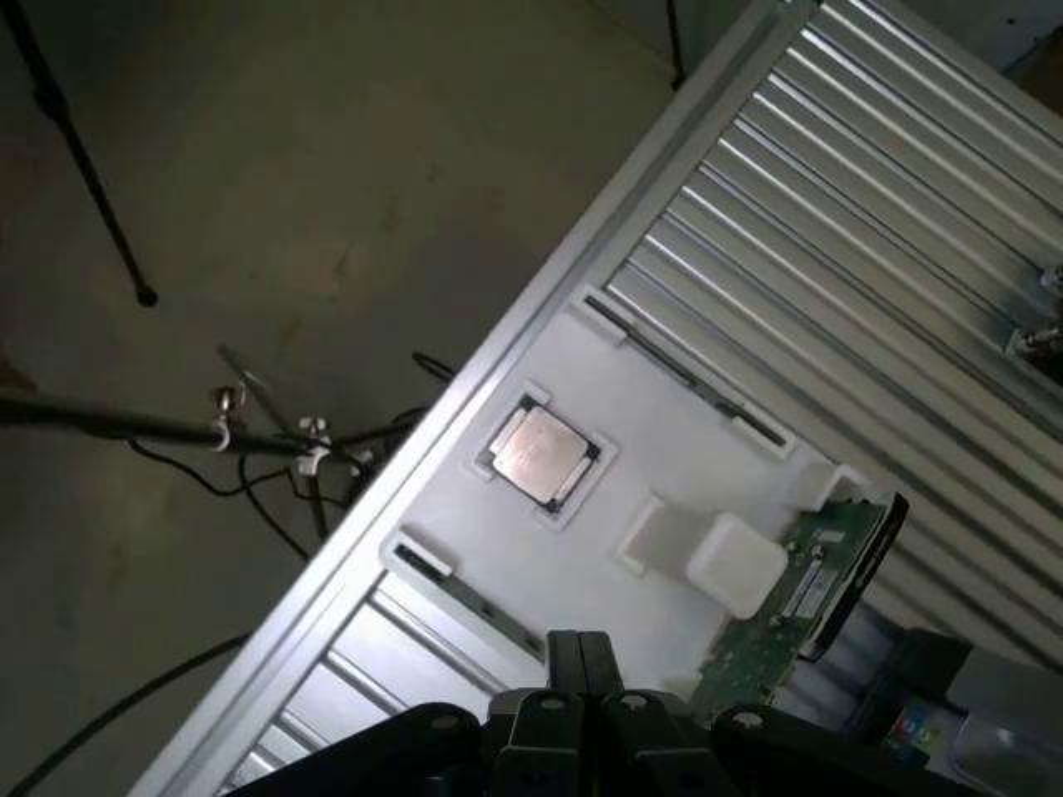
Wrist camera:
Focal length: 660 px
Estimate the processor chip at [540, 455]'s real width, not how big it looks in the image. Use a full sentence.
A gripper closing on the processor chip at [540, 455] needs an opening of about 4.9 cm.

